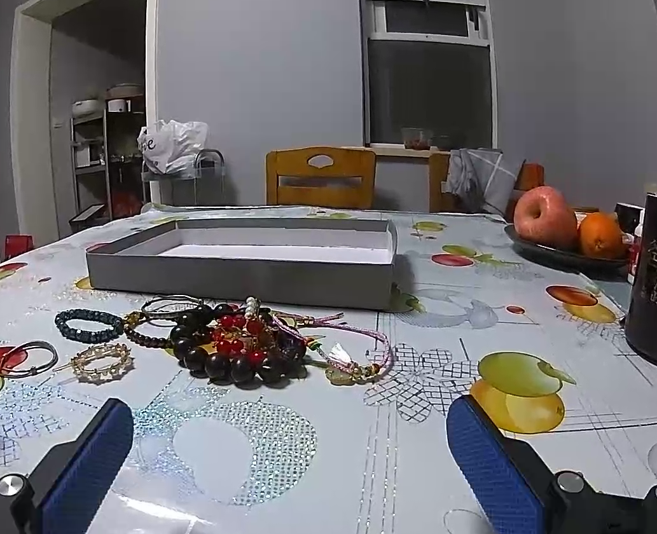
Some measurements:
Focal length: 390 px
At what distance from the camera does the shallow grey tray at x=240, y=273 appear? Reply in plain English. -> Roughly 31.0 cm from the viewpoint.
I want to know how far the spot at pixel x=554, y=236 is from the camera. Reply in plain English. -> It's 43.6 cm away.
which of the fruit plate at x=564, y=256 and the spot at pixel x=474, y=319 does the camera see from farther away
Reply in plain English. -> The more distant is the fruit plate at x=564, y=256.
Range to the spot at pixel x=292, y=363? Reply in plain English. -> The depth is 21.4 cm.
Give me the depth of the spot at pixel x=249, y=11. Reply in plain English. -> 137.2 cm, roughly.
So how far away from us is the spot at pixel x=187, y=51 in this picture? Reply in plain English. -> Around 146.1 cm.
